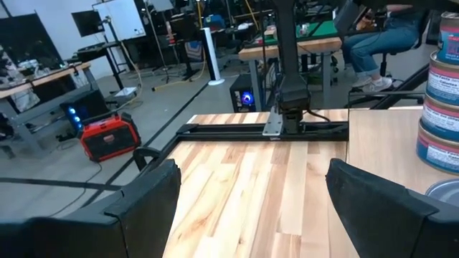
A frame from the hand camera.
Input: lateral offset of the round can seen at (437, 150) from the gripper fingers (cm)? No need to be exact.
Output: Around 23 centimeters to the right.
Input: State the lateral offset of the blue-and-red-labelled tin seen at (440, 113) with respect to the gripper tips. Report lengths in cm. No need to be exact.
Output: Best guess: 22 centimeters to the right.
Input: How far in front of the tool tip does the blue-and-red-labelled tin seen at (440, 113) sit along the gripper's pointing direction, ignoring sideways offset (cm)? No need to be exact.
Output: Still 15 centimeters.
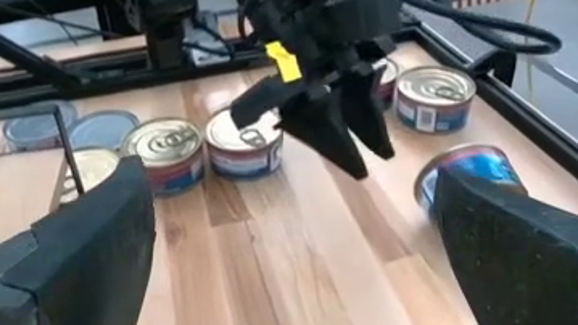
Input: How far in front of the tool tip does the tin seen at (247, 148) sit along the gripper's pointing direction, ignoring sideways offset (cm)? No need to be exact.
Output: Still 38 centimeters.
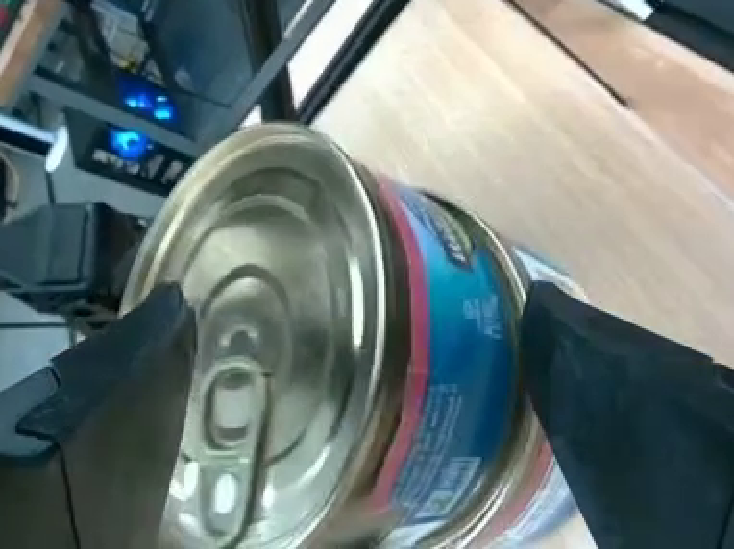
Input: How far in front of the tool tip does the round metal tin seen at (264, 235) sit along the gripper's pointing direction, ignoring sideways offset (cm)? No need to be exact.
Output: Still 1 centimeter.
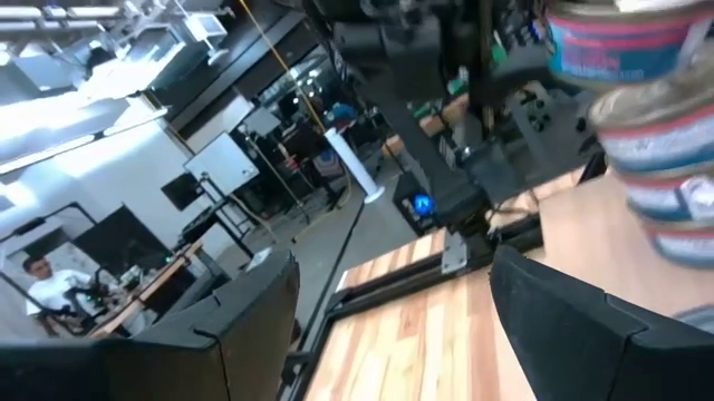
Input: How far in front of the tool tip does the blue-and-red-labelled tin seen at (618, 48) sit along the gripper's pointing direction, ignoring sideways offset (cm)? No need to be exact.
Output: Still 12 centimeters.
